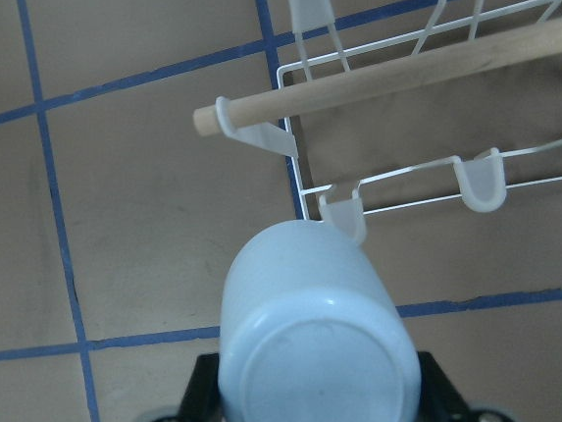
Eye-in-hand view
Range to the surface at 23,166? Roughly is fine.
Approximately 0.45 m
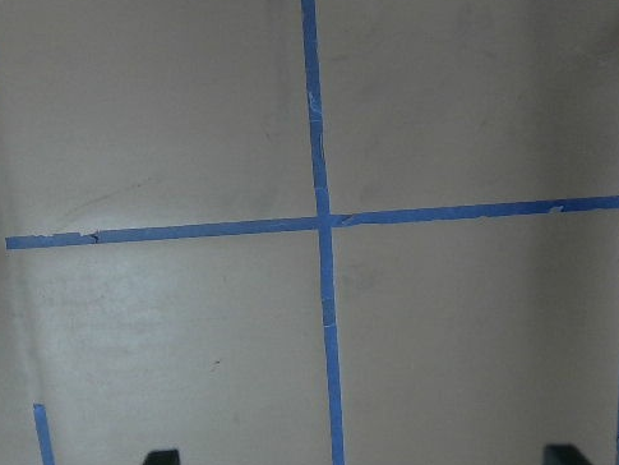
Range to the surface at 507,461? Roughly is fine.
Approximately 0.50 m
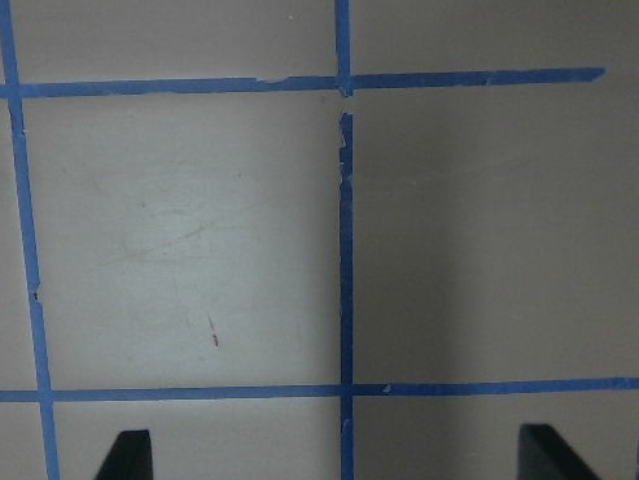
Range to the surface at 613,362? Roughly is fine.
Approximately 0.49 m
